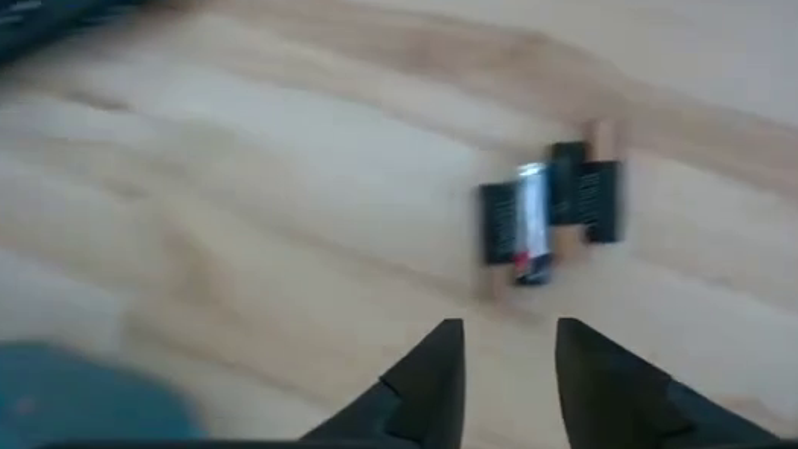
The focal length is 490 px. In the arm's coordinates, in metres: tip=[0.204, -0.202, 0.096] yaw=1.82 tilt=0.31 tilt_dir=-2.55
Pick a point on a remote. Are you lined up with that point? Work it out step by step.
Remote: pixel (23, 11)
Where the gripper would land: (513, 289)
Gap right in the picture ≈ -0.197 m
Gap up in the picture ≈ 0.112 m
Picture right, in the arm's axes = (cos(yaw), sin(yaw)) = (cos(1.82), sin(1.82)) = (-0.247, 0.969)
Picture up, in the arm's axes = (-sin(yaw), cos(yaw)) = (-0.969, -0.247)
Move = gap right * picture right + gap up * picture up = -0.197 * (-0.247, 0.969) + 0.112 * (-0.969, -0.247) = (-0.060, -0.219) m
Target = tip + move = (0.204, -0.202) + (-0.060, -0.219) = (0.144, -0.421) m
Distance to move = sqrt((-0.060)^2 + (-0.219)^2) = 0.227 m
Lined up (within 0.02 m)? 0.227 >= 0.02, so no
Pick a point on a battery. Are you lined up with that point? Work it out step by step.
Battery: pixel (534, 254)
Where the gripper would land: (513, 289)
Gap right in the picture ≈ 0.008 m
Gap up in the picture ≈ 0.015 m
Picture right, in the arm's axes = (cos(yaw), sin(yaw)) = (cos(1.82), sin(1.82)) = (-0.247, 0.969)
Picture up, in the arm's axes = (-sin(yaw), cos(yaw)) = (-0.969, -0.247)
Move = gap right * picture right + gap up * picture up = 0.008 * (-0.247, 0.969) + 0.015 * (-0.969, -0.247) = (-0.017, 0.004) m
Target = tip + move = (0.204, -0.202) + (-0.017, 0.004) = (0.187, -0.198) m
Distance to move = sqrt((-0.017)^2 + 0.004^2) = 0.017 m
Lined up (within 0.02 m)? 0.017 < 0.02, so yes
